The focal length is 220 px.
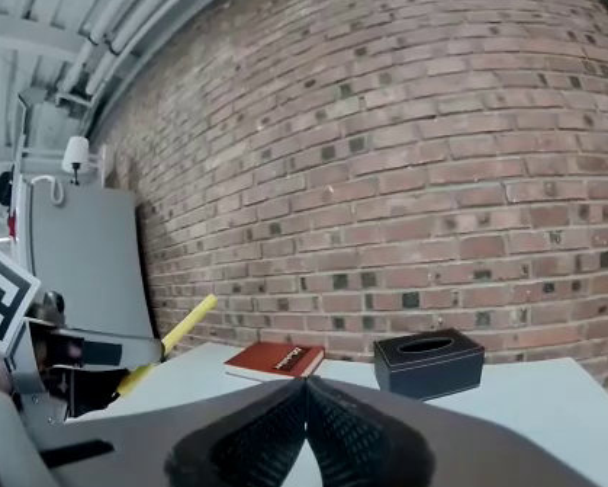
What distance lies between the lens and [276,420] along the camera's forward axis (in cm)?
7.4

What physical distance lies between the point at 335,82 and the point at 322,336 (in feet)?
2.372

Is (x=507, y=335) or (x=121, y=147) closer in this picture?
(x=507, y=335)

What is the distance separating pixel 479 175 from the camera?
0.410 meters

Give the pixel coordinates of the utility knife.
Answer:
(169, 335)

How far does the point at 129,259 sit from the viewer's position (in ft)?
2.883

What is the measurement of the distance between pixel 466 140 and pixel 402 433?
58.8 cm

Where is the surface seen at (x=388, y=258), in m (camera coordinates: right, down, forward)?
(0.204, 0.033, 0.509)

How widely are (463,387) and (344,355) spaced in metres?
0.317

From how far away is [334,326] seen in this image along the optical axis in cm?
57.2

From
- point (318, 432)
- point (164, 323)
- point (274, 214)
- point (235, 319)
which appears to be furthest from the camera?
point (164, 323)

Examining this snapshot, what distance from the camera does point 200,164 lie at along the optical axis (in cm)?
78.7

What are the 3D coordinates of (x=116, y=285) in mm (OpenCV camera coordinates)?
(-841, 169, 806)

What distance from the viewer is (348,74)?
1.751 feet

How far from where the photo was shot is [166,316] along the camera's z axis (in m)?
0.947

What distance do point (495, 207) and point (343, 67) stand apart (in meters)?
0.540

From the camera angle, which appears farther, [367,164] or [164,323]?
[164,323]

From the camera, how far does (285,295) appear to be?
640mm
